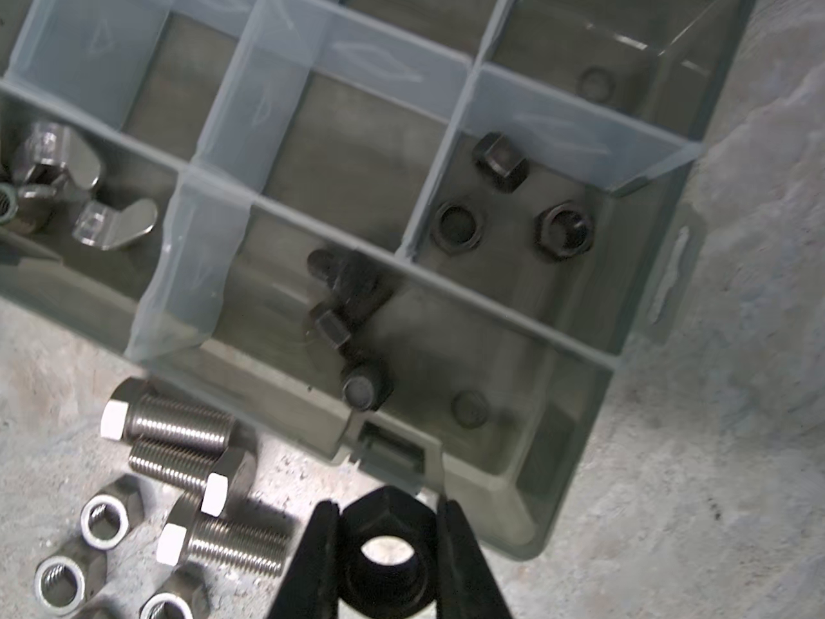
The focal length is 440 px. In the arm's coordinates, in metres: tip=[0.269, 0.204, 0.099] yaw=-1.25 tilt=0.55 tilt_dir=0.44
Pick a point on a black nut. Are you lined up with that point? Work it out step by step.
Black nut: at (503, 165)
Spot straight below the gripper: (378, 525)
Offset right in the image: about 0.043 m
Offset up in the image: about 0.095 m
Image right, in the arm's axes = (cos(yaw), sin(yaw)) = (cos(-1.25), sin(-1.25)) = (0.315, -0.949)
Image up, in the arm's axes = (-sin(yaw), cos(yaw)) = (0.949, 0.315)
Move = offset right * image right + offset up * image up = 0.043 * (0.315, -0.949) + 0.095 * (0.949, 0.315) = (0.104, -0.011) m
Goal = tip + move = (0.269, 0.204) + (0.104, -0.011) = (0.373, 0.193) m
Length of the move = sqrt(0.104^2 + (-0.011)^2) = 0.105 m
Lined up (within 0.02 m)? 0.105 >= 0.02, so no
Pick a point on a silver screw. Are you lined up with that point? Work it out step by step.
Silver screw: at (138, 415)
Spot straight below the gripper: (378, 525)
Offset right in the image: about -0.105 m
Offset up in the image: about 0.004 m
Image right, in the arm's axes = (cos(yaw), sin(yaw)) = (cos(-1.25), sin(-1.25)) = (0.315, -0.949)
Image up, in the arm's axes = (-sin(yaw), cos(yaw)) = (0.949, 0.315)
Move = offset right * image right + offset up * image up = -0.105 * (0.315, -0.949) + 0.004 * (0.949, 0.315) = (-0.029, 0.101) m
Goal = tip + move = (0.269, 0.204) + (-0.029, 0.101) = (0.240, 0.305) m
Length of the move = sqrt((-0.029)^2 + 0.101^2) = 0.105 m
Lined up (within 0.02 m)? 0.105 >= 0.02, so no
